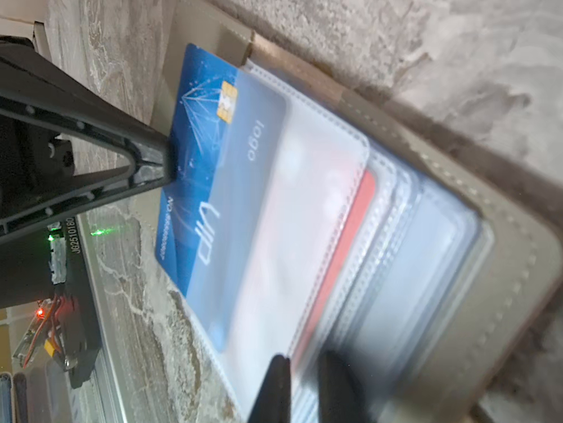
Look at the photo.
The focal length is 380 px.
Avoiding the blue card at (194, 188): gripper up or down in frame?
=> down
Consider the blue card at (194, 188). Is the red card at (342, 256) to its right or its left in the image?
=> right
Image-space vertical direction needed to move the blue card at (194, 188) onto the red card at (342, 256): up or down?
=> down
If the robot picked up the blue card at (194, 188) and set it down at the red card at (342, 256), would the object move farther from the camera or closer to the camera?
=> closer
